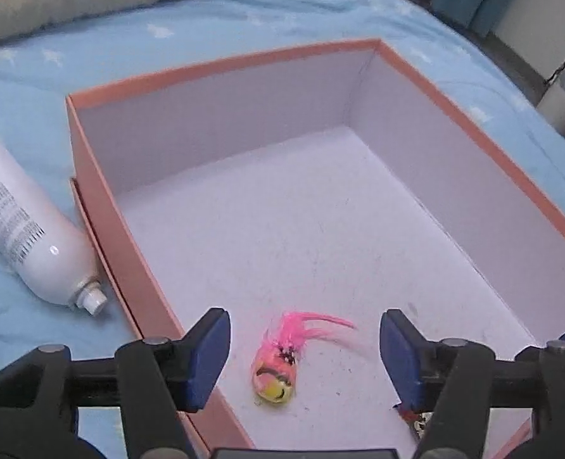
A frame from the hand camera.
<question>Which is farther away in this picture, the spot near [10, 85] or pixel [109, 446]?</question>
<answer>The spot near [10, 85] is further away.</answer>
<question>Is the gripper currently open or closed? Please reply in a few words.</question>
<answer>The gripper is open.</answer>
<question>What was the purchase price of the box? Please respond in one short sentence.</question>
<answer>The price of the box cannot be determined from the photo.</answer>
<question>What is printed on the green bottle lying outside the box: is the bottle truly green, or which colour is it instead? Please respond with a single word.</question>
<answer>White</answer>
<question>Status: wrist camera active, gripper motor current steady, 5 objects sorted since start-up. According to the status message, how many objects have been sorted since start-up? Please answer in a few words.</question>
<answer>5 objects</answer>
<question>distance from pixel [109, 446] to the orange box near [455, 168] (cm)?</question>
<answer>They're about 36.2 centimetres apart.</answer>
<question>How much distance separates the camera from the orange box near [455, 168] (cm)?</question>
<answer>Somewhere near 41.1 centimetres.</answer>
